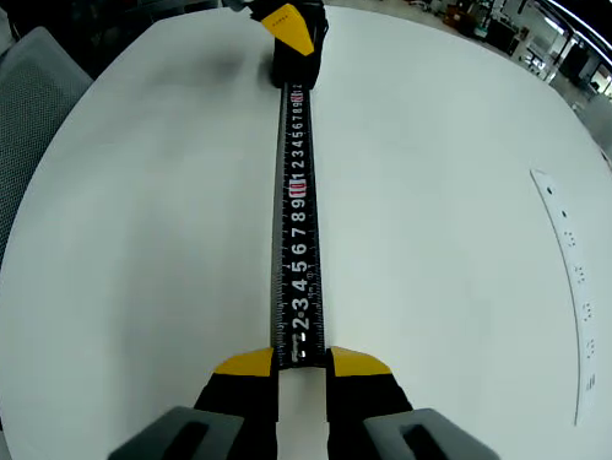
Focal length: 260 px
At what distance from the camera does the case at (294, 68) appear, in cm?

20.2 centimetres.

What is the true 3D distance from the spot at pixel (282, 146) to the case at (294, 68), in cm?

9.1 centimetres.

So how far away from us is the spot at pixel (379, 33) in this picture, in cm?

33.0 centimetres.

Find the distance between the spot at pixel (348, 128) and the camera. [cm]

20.6 centimetres.

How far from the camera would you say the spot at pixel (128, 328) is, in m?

0.124 metres.

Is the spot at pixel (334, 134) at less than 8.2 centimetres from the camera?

Nope.

